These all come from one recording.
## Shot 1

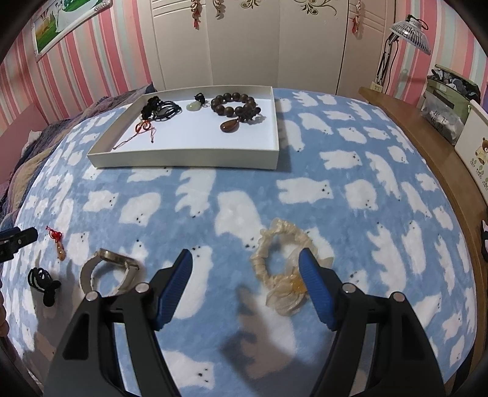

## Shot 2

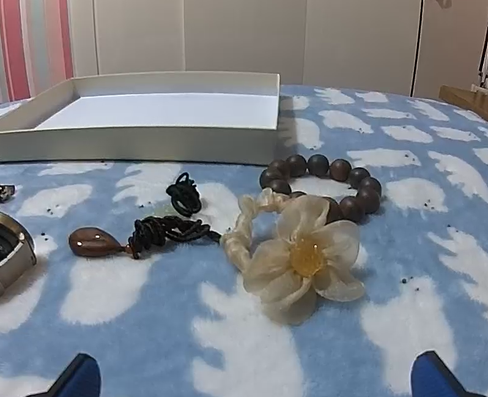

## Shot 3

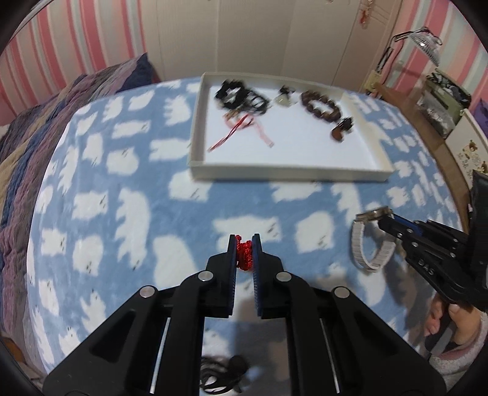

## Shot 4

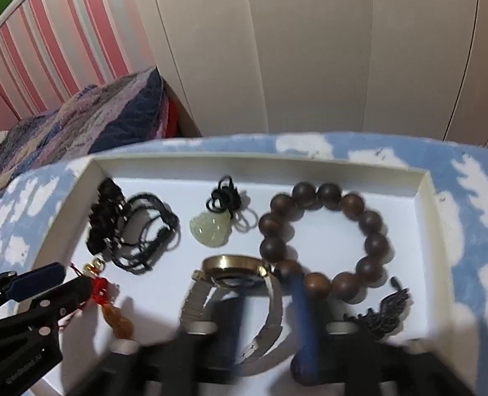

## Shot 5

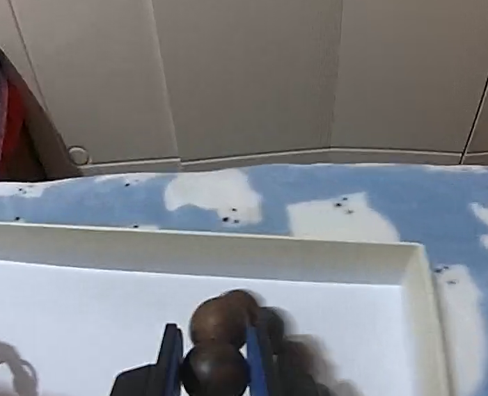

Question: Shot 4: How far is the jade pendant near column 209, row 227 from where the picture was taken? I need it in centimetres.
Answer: approx. 19.2 centimeters

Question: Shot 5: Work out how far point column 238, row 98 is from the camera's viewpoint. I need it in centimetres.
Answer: approx. 100.5 centimeters

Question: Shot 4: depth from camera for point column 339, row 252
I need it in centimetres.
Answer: approx. 16.9 centimeters

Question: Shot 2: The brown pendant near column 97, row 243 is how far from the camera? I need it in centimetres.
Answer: approx. 21.9 centimeters

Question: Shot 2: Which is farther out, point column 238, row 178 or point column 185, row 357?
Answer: point column 238, row 178

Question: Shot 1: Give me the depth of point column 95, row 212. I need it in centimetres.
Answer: approx. 21.3 centimeters

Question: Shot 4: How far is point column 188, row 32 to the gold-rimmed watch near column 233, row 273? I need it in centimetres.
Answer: approx. 90.1 centimeters

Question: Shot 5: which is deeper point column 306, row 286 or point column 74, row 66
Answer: point column 74, row 66

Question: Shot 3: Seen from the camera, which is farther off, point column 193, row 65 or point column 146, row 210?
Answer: point column 193, row 65

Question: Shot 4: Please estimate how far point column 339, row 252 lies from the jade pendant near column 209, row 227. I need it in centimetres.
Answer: approx. 9.8 centimeters

